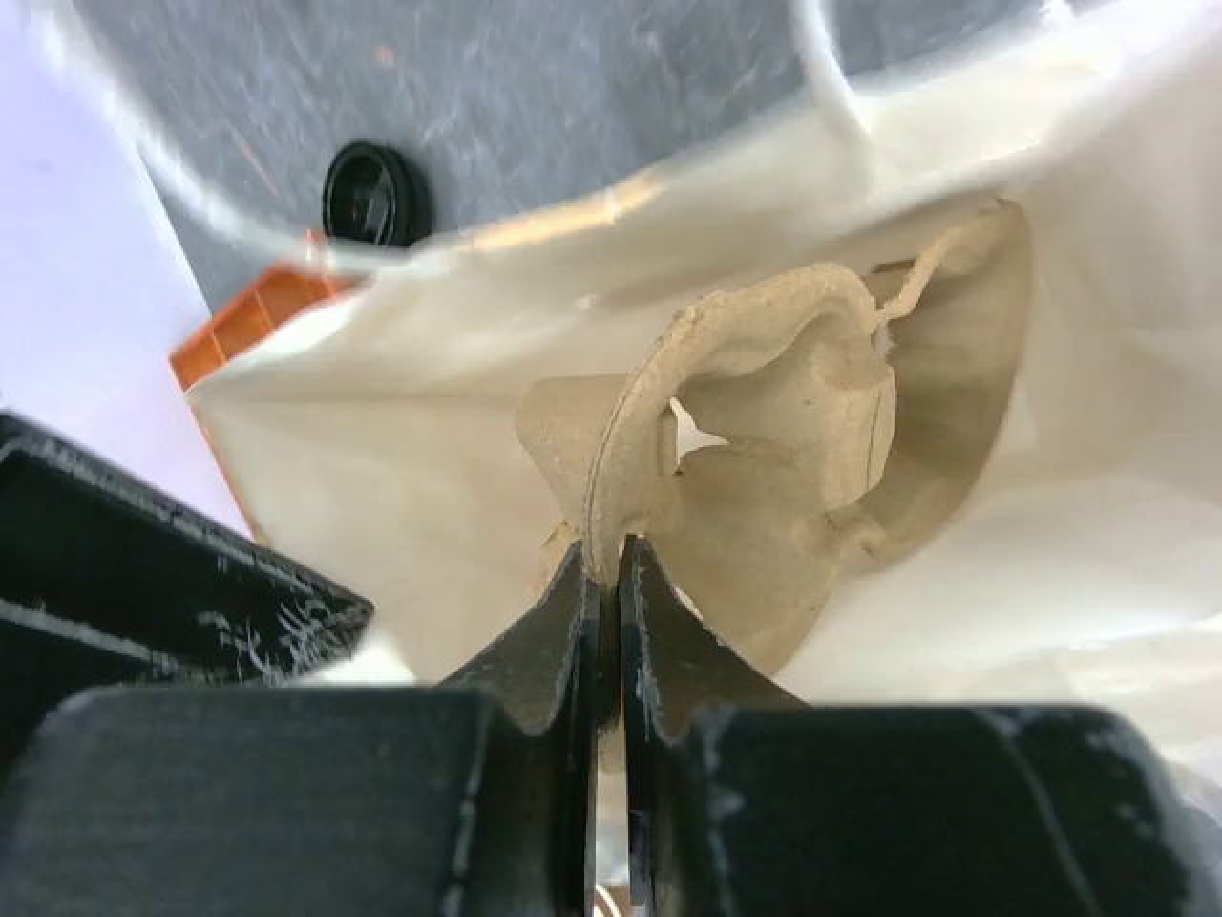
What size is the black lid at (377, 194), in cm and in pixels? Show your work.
True span ≈ 6.6 cm
Edge pixels: (377, 146), (377, 243)
Apparent span = 243 - 146 = 97 px
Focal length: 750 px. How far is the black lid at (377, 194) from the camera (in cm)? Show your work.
Distance from the camera = focal length × true span / apparent span = 750 × 6.6 / 97 = 51.0 cm
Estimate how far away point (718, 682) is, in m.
0.078
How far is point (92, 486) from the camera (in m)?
0.116
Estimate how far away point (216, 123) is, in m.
0.623
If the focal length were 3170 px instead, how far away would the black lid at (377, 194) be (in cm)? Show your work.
Distance from the camera = focal length × true span / apparent span = 3170 × 6.6 / 97 = 215.7 cm
